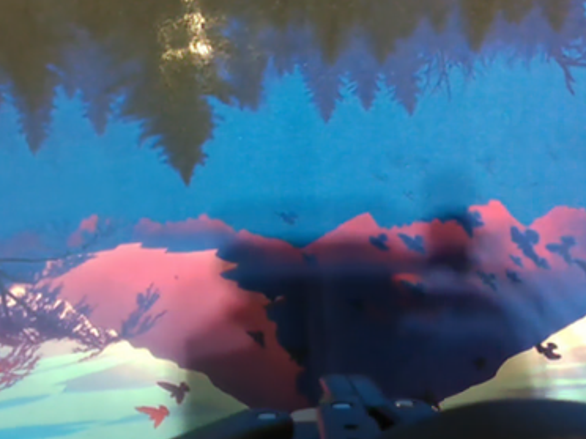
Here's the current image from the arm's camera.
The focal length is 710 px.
### What's the range from the camera to the spot at (170, 222) in cm? Tell me briefly.
The camera is separated from the spot at (170, 222) by 41.6cm.

### How far away from the viewer does the spot at (456, 293) sit in cm? Use a full sentence.
By my estimate, the spot at (456, 293) is 44.1cm from the camera.

### How much distance separates the camera from the spot at (484, 13) in cm? Use a full sentence.
By my estimate, the spot at (484, 13) is 41.9cm from the camera.

